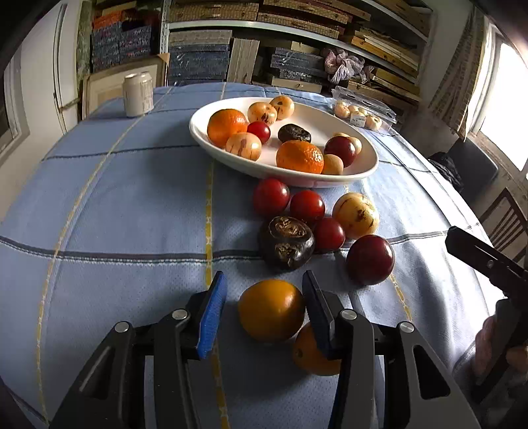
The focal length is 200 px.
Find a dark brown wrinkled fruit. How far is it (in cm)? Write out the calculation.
Pixel: (285, 243)
Edge pixels: (260, 230), (311, 254)
Span in the image = √((311 - 260)² + (254 - 230)²) = 56 px
Actual span ≈ 4.1 cm
Depth = focal length × actual span / span in the image = 200 × 4.1 / 56 = 14.6 cm
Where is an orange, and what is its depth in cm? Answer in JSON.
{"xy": [310, 356], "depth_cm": 8.6}
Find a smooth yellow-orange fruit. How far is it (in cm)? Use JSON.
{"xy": [271, 310], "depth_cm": 9.6}
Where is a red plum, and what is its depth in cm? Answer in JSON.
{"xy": [370, 259], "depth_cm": 13.3}
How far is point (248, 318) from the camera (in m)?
0.10
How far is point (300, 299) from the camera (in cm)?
10.5
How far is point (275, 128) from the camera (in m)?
0.30
